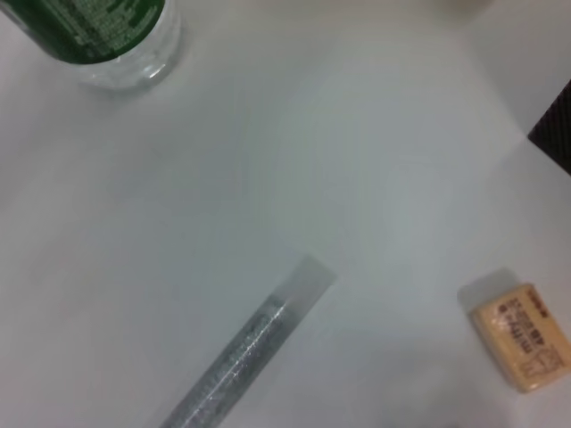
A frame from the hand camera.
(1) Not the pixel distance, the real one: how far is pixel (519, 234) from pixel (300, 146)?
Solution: Looks like 9.1 centimeters.
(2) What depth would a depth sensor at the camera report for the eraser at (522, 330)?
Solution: It's about 18.3 centimeters away.
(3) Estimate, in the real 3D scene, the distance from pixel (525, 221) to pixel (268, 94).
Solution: Straight line: 11.4 centimeters.
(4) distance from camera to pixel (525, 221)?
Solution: The depth is 20.4 centimeters.
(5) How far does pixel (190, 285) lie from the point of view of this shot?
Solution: Its depth is about 21.3 centimeters.
